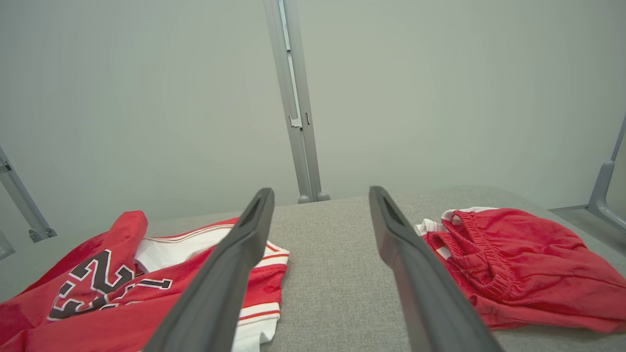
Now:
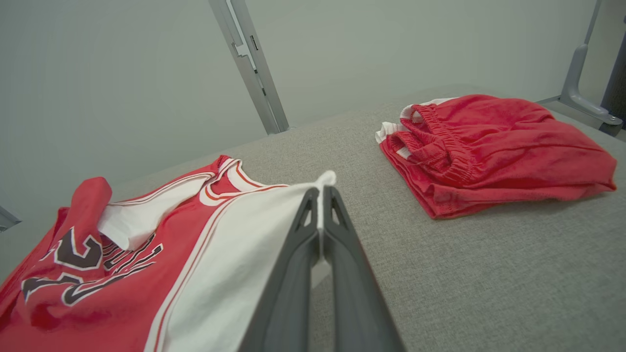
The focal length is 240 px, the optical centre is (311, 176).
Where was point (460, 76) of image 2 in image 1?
[489, 173]
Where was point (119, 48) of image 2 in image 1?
[194, 102]
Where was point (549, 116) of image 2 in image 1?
[582, 244]
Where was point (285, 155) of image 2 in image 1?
[326, 228]
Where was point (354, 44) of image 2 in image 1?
[393, 132]
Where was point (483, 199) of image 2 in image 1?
[522, 318]
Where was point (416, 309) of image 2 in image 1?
out of view
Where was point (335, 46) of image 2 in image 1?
[376, 131]
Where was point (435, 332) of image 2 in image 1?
out of view
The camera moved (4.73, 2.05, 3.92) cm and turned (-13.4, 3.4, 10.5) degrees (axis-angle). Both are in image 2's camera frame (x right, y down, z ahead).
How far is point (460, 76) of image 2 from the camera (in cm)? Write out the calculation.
In image 1: (489, 173)
Lens distortion: small
Corrected for the turn = (489, 173) rotated by (13.4, -3.4, -10.5) degrees = (467, 85)
Shift in y = 85 − 76 = 9 px, too small to triangulate
Estimated depth ≈ 72.1 cm
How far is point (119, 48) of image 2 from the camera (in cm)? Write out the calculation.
In image 1: (194, 102)
Lens distortion: too large to triangulate
Estimated depth ≈ 56.7 cm
